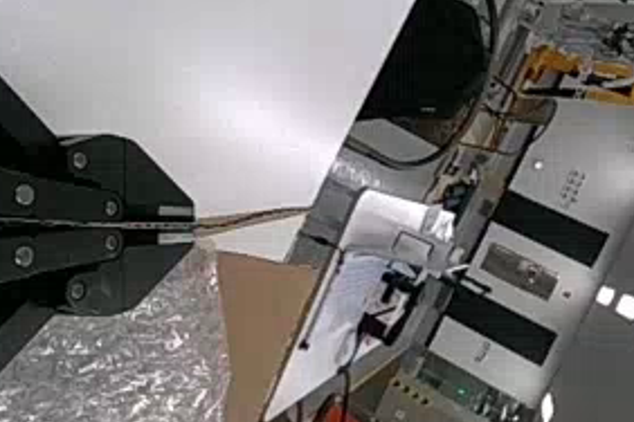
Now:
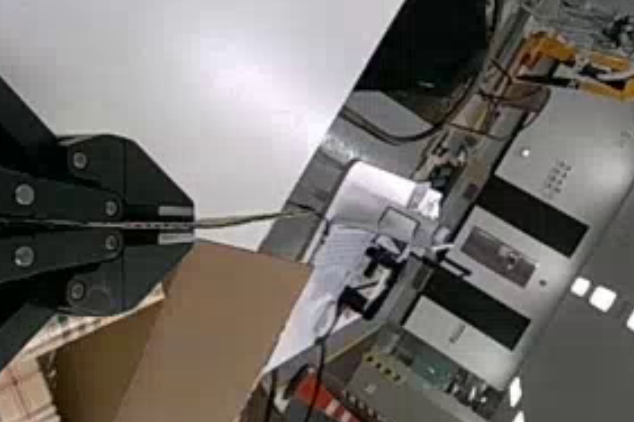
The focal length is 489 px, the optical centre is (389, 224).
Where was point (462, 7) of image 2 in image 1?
[457, 36]
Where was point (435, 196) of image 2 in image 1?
[447, 217]
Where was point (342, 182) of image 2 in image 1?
[354, 211]
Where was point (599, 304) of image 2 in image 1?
[626, 312]
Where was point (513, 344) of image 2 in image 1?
[541, 359]
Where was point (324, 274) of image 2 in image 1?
[342, 305]
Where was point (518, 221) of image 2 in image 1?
[535, 234]
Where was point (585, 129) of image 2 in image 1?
[596, 137]
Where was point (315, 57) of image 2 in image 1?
[313, 98]
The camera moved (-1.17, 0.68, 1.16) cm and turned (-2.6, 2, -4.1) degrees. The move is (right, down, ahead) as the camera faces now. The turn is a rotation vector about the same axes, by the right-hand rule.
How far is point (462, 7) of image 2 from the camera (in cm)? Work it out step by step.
Same point in image 1: (457, 36)
Lens distortion: small
Without the rotation = (457, 36) rotated by (2.6, -2, 4.1) degrees = (455, 16)
Disparity in y = 16 - 7 = 9 px, too small to triangulate
Depth ≈ 113.9 cm
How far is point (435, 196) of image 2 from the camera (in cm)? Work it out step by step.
Same point in image 1: (447, 217)
Lens distortion: small
Without the rotation = (447, 217) rotated by (2.6, -2, 4.1) degrees = (431, 198)
Disparity in x = 431 - 435 = -4 px, too small to triangulate
Depth ≈ 195.1 cm
